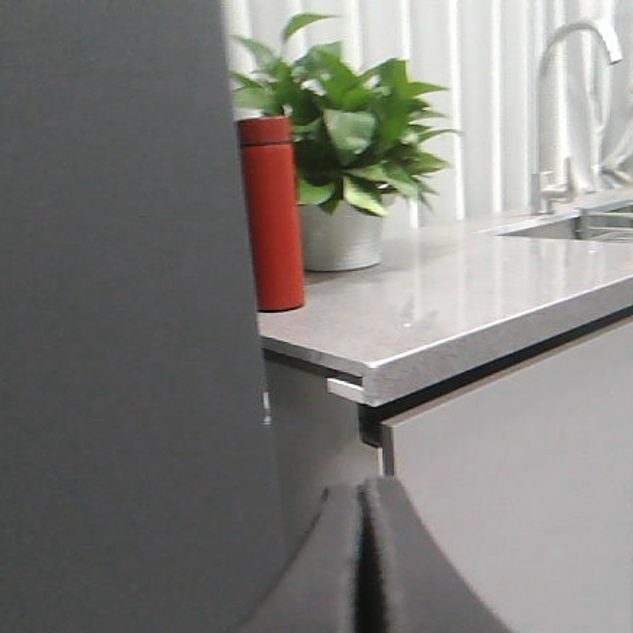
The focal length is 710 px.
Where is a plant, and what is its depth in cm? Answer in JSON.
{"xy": [361, 131], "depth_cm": 99.7}
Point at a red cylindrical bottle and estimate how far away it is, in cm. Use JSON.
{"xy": [267, 151], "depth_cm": 82.8}
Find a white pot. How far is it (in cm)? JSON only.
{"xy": [341, 239], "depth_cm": 111.7}
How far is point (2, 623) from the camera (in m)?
0.461
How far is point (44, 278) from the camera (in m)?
0.447
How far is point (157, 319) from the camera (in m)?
0.506
